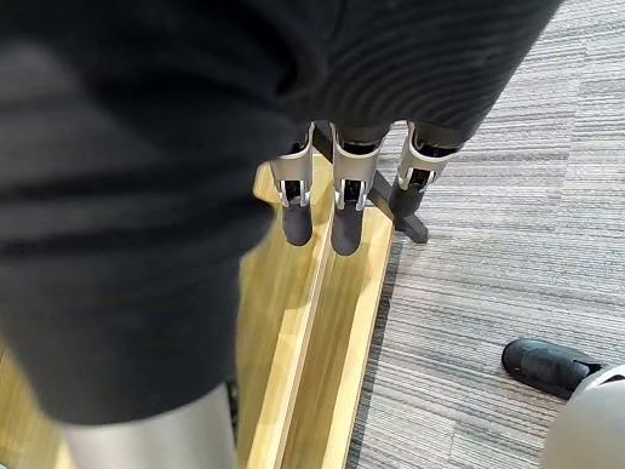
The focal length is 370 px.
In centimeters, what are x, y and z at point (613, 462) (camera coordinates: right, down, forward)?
(8.4, 6.3, 9.3)

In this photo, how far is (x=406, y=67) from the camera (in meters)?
0.063

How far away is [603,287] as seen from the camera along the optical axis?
45.1 centimetres

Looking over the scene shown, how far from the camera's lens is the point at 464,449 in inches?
19.12

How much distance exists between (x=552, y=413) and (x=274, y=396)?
36.5 centimetres

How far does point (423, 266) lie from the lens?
58.4 centimetres

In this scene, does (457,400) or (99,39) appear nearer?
(99,39)

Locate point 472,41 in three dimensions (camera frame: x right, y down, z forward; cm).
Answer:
(2.5, -3.0, 5.9)

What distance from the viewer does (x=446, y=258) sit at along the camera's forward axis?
56.7 centimetres

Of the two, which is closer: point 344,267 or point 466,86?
point 466,86

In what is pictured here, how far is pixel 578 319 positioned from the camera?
1.498 feet

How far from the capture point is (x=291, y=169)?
0.129 meters

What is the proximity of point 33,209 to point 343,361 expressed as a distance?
1.683 feet

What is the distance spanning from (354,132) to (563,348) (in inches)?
19.36

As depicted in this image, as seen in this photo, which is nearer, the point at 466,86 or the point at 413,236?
the point at 466,86

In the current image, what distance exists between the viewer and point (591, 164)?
19.54 inches

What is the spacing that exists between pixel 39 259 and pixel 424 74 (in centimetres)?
6.3

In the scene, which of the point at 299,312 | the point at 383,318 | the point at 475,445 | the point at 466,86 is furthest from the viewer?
the point at 383,318

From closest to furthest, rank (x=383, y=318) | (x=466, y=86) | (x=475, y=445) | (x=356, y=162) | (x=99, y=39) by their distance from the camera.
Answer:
(x=99, y=39) → (x=466, y=86) → (x=356, y=162) → (x=475, y=445) → (x=383, y=318)

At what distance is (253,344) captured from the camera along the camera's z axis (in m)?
0.378

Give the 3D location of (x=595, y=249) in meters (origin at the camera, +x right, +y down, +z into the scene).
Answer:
(0.372, 0.019, 0.467)

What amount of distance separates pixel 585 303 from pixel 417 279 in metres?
0.225

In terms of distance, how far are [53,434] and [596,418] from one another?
1.115 feet
